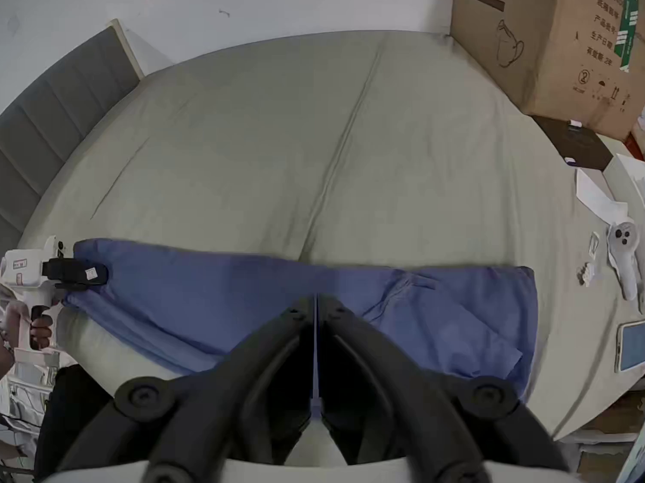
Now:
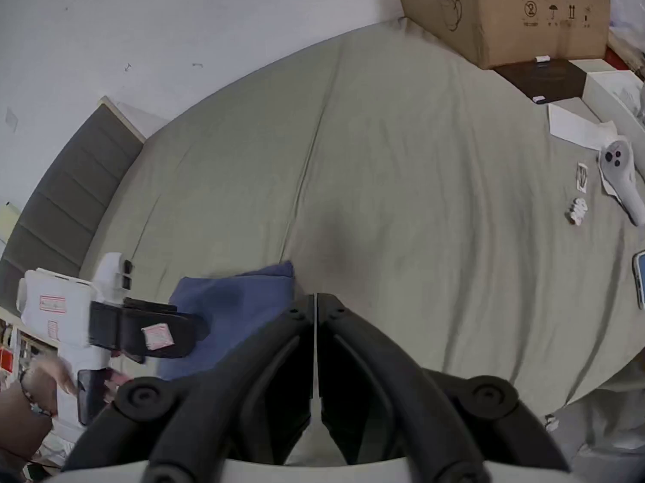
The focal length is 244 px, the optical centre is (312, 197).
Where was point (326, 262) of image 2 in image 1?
[353, 271]
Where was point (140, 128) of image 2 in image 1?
[141, 62]
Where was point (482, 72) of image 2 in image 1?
[522, 116]
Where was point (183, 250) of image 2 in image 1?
[166, 211]
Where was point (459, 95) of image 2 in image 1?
[502, 130]
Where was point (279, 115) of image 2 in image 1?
[309, 89]
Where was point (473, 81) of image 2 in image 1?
[514, 122]
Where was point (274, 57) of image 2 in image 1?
[306, 31]
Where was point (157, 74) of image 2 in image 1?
[178, 11]
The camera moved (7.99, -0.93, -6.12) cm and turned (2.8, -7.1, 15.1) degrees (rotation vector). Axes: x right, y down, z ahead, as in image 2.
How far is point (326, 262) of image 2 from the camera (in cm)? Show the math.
In image 1: (353, 271)
Lens distortion: small
With the camera's turn undone = (353, 271) rotated by (-2.8, 7.1, -15.1) degrees = (406, 269)
Shift in x = 406 - 326 = 80 px
Pixels from centre = 406 - 312 = 94 px
Depth = (focal length × move right - pixels from centre × move ahead) / shift = (244 × 7.99 - 94 × (-6.12)) / 80 = (1949.56 - (-575.28)) / 80 = 2524.84 / 80 = 31.6 cm
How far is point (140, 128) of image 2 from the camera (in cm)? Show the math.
In image 1: (141, 62)
Lens distortion: too large to triangulate
Depth by eye ≈ 116.2 cm
